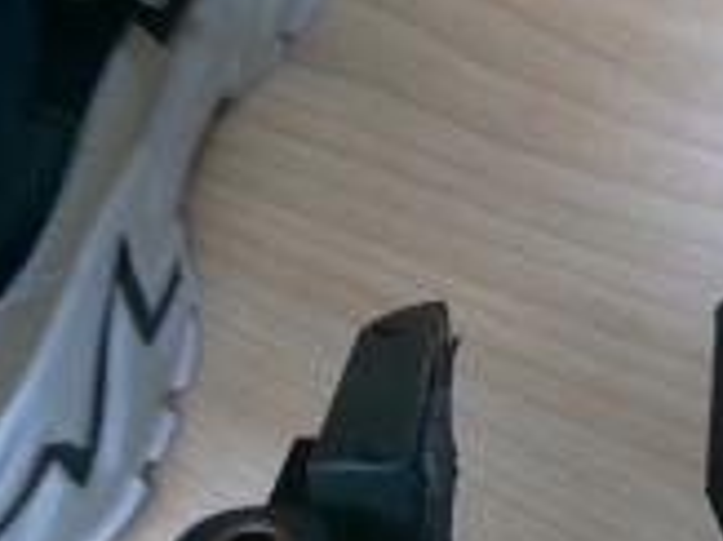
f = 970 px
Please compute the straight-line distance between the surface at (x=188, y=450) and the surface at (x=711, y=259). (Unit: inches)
4.2 in
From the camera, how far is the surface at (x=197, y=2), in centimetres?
17.3 cm
